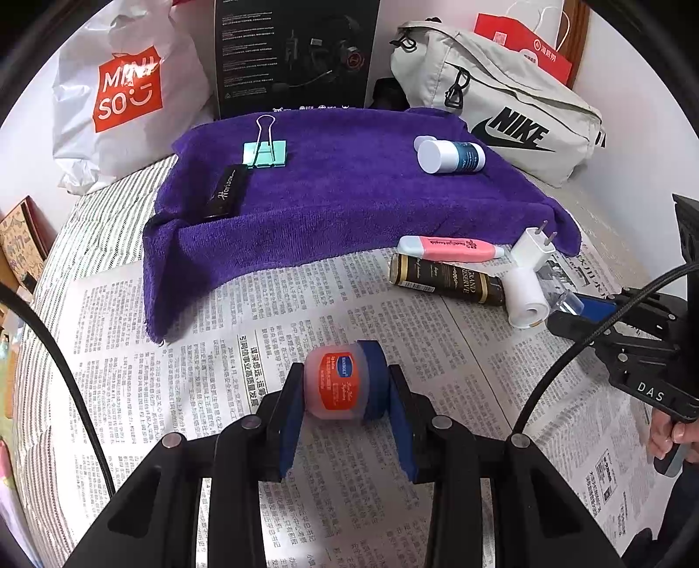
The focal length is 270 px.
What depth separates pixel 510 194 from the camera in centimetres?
23.1

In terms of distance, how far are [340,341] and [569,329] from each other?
0.512ft

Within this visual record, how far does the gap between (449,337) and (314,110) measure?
279mm

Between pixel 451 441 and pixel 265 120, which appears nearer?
pixel 451 441

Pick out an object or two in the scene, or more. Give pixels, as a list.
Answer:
- black box [292,53]
- white shopping bag [118,100]

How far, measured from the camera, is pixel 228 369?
0.12m

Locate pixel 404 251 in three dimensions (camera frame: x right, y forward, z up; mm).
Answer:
(38, 168, 33)

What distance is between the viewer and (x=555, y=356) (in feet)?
0.46

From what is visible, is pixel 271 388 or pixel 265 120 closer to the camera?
pixel 271 388

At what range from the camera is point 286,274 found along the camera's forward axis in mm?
159

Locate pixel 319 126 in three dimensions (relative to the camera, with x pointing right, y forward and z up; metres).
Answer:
(-0.030, 0.260, 0.204)

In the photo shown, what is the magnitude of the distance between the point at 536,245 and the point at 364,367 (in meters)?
0.17

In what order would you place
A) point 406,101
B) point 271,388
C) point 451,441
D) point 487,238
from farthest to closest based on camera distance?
1. point 406,101
2. point 487,238
3. point 271,388
4. point 451,441

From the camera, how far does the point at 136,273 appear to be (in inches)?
5.75

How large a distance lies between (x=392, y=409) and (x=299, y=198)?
6.53 inches

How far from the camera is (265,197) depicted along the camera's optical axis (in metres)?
0.19

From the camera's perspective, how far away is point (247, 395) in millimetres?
118

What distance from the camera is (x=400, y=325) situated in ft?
0.48
